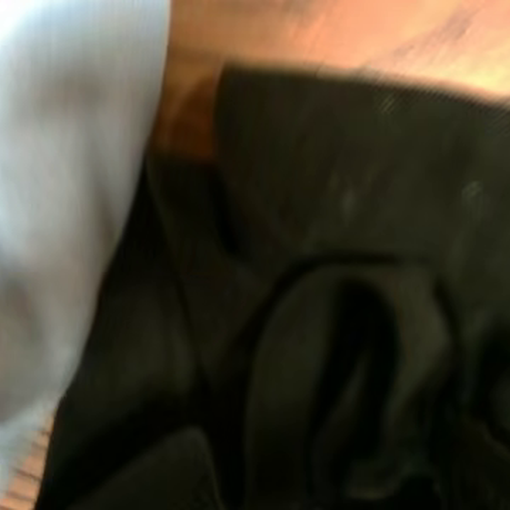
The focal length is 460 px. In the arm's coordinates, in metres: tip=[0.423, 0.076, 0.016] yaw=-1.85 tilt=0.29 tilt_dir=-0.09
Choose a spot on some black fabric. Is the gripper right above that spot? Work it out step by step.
Black fabric: at (497, 199)
Spot straight below the gripper: (214, 381)
Gap right in the picture ~ 0.064 m
Gap up in the picture ~ 0.044 m
Picture right, in the arm's axes = (cos(yaw), sin(yaw)) = (cos(-1.85), sin(-1.85)) = (-0.276, -0.961)
Picture up, in the arm's axes = (-sin(yaw), cos(yaw)) = (0.961, -0.276)
Move = gap right * picture right + gap up * picture up = 0.064 * (-0.276, -0.961) + 0.044 * (0.961, -0.276) = (0.025, -0.074) m
Goal = tip + move = (0.423, 0.076) + (0.025, -0.074) = (0.448, 0.002) m
Distance to move = sqrt(0.025**2 + (-0.074)**2) = 0.078 m
Lined up (within 0.02 m)? 0.078 >= 0.02, so no
